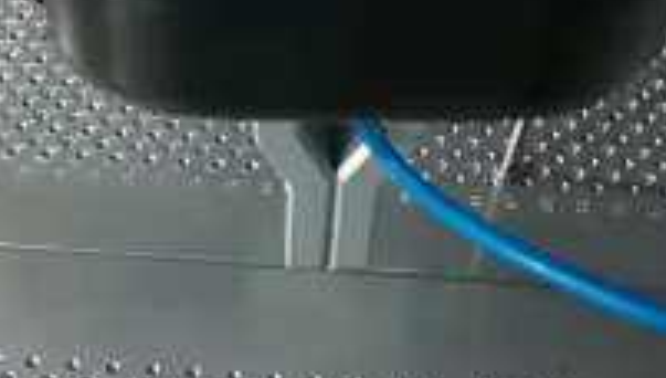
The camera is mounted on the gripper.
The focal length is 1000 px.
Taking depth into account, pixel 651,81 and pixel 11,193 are 402 mm apart.
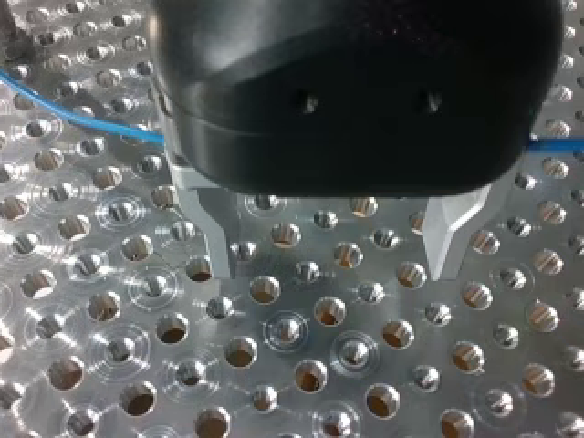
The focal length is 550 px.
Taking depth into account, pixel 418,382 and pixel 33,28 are 187 mm apart.
